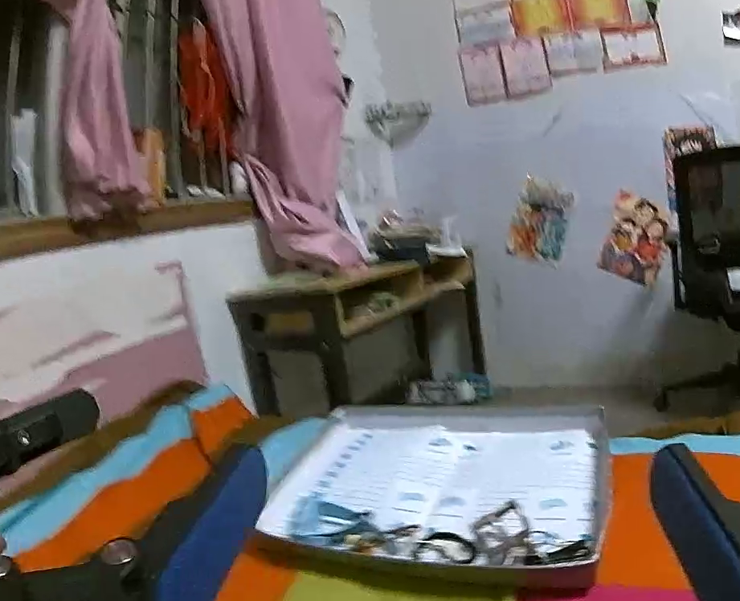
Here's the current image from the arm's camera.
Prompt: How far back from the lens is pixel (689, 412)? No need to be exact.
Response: About 161 centimetres.

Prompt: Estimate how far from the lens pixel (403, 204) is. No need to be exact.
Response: About 248 centimetres.

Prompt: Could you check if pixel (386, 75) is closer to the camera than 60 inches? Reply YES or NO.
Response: NO.

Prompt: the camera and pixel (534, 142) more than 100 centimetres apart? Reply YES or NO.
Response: YES.

